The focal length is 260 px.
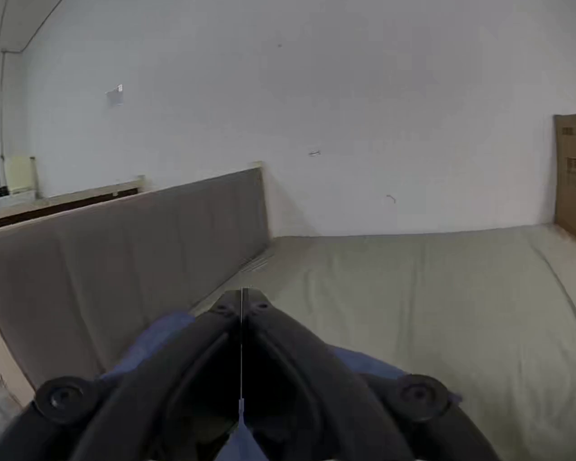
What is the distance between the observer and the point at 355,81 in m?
0.97

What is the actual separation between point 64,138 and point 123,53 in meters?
1.17

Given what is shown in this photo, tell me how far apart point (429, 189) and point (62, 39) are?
3351 millimetres

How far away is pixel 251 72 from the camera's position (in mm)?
1073

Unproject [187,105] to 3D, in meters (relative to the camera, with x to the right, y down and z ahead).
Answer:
(-0.546, -0.688, 1.224)

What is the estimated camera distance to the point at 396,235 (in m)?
1.11

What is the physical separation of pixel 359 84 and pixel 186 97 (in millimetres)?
930

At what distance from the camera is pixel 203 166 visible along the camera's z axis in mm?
1310

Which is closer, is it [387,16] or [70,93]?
[387,16]

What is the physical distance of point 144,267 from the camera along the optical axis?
523mm

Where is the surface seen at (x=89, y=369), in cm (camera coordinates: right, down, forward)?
(-37.0, 30.3, 36.3)

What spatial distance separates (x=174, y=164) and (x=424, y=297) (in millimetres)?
1386

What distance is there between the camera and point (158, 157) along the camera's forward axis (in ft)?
4.54

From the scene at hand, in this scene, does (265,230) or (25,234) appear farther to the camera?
(265,230)

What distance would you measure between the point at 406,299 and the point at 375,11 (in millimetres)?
1137

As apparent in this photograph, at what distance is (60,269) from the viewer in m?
0.32

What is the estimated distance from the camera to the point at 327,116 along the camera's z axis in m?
1.06

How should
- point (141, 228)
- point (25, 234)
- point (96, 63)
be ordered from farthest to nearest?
point (96, 63), point (141, 228), point (25, 234)

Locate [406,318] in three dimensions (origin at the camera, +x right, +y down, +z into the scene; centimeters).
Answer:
(29.0, 21.7, 57.4)

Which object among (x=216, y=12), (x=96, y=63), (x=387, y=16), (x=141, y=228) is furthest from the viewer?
(x=96, y=63)

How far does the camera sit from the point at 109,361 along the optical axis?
41.1 cm

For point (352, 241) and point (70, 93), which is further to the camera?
point (70, 93)

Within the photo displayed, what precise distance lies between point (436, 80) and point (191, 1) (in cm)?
139.0
